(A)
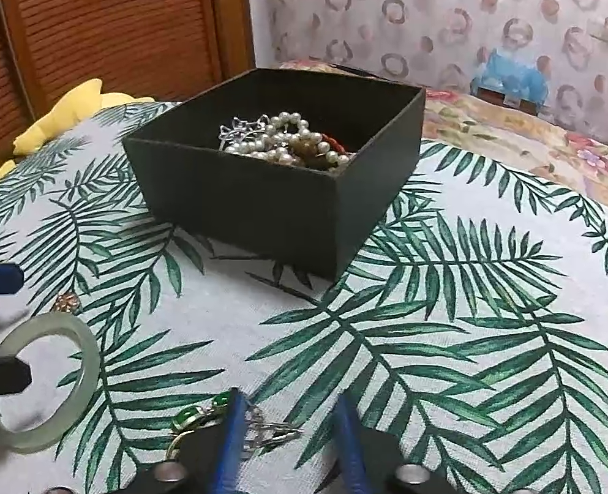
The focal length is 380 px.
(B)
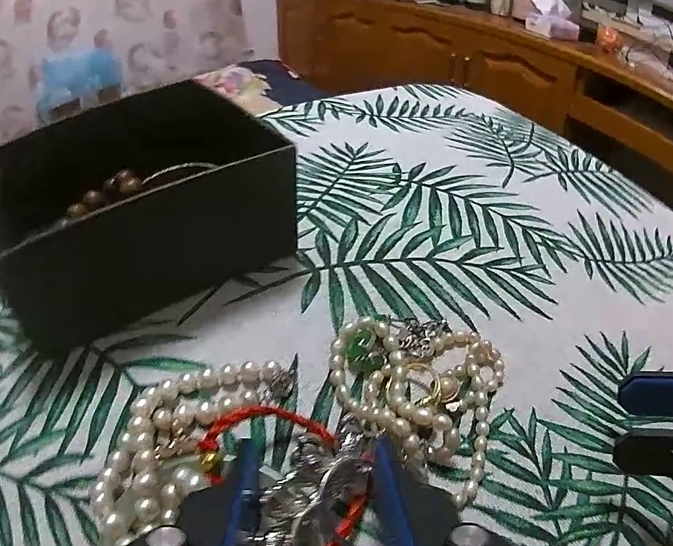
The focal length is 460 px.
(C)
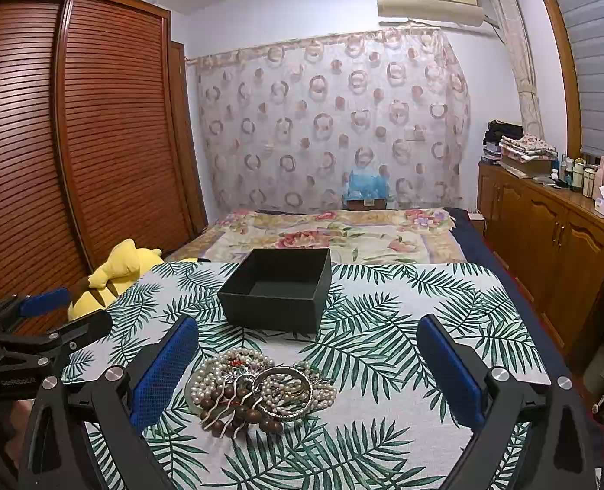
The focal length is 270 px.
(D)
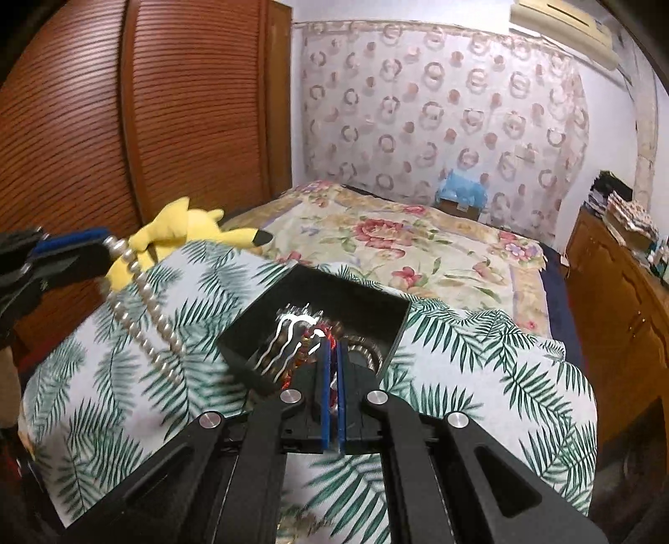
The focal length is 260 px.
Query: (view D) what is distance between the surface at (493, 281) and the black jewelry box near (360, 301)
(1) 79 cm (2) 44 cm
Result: (1)
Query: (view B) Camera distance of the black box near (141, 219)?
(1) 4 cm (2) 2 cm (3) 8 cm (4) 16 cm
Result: (4)
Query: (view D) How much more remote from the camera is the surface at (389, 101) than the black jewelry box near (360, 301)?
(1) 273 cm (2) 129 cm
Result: (2)
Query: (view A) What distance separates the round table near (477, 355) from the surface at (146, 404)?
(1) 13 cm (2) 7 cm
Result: (1)
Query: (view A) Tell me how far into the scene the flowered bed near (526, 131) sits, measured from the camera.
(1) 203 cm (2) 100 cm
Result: (2)
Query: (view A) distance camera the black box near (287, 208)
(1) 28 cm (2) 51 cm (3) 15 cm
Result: (3)
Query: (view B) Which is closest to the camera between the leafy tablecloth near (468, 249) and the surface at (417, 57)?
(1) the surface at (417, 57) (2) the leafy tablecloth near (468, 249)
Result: (2)
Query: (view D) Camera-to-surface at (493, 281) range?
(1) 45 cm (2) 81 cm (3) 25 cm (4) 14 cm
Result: (2)
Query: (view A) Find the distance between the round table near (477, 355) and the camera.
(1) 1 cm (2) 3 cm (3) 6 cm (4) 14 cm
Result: (4)
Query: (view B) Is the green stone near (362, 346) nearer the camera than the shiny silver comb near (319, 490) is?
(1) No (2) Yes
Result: (1)
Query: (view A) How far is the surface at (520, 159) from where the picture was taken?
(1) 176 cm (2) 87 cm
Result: (2)
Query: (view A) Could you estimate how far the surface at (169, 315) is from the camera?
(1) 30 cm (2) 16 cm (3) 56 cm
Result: (2)
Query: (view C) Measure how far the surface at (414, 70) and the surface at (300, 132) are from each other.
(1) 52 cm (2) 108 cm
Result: (2)
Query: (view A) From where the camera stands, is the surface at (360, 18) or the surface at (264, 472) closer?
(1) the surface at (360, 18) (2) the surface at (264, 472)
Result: (2)
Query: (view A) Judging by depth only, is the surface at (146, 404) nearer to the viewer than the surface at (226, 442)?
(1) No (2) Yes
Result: (1)
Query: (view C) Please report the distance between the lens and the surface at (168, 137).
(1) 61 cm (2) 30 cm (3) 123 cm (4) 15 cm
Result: (3)
